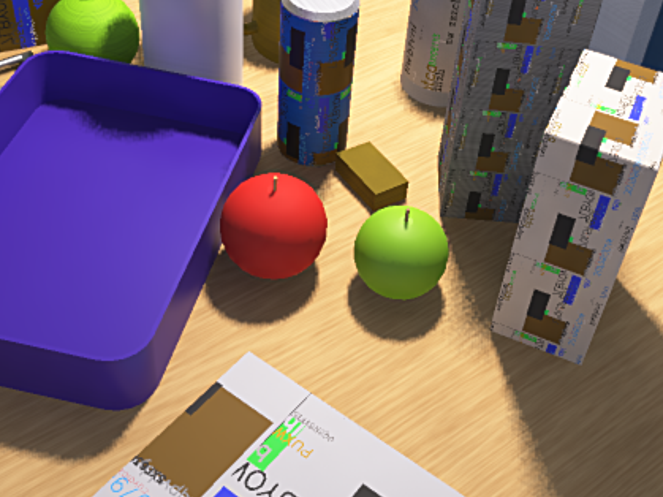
distance camera to the tray at 67,230: 642 millimeters
the block at 371,176 observed depth: 678 millimeters
lens-to-surface at 477,136 distance: 622 millimeters
